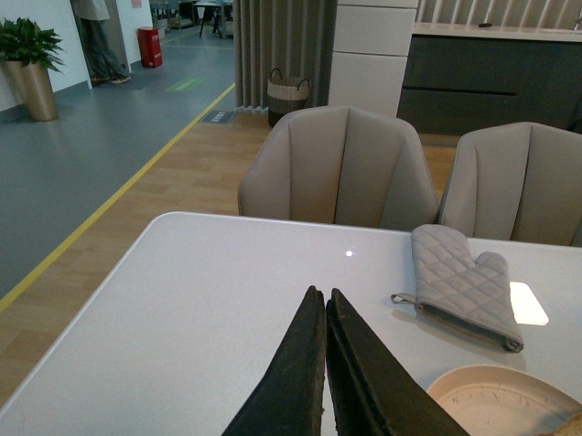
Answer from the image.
Q: the depth at the plate seen at [497, 400] (cm)?
A: 42.7 cm.
Q: Between the surface at [230, 291] and the plate seen at [497, 400], how far is it (cm)?
A: 39.3 cm.
Q: What's the camera's distance to the surface at [292, 382] (cm)?
A: 6.5 cm.
Q: Which is closer: the surface at [301, 372], the surface at [527, 281]?
A: The surface at [301, 372].
Q: does the camera sit more than 100 cm from the surface at [278, 299]
Reply YES or NO.
A: NO.
Q: Does the surface at [489, 274] fall at a range of less than 30 cm from the camera? Reply YES or NO.
A: NO.
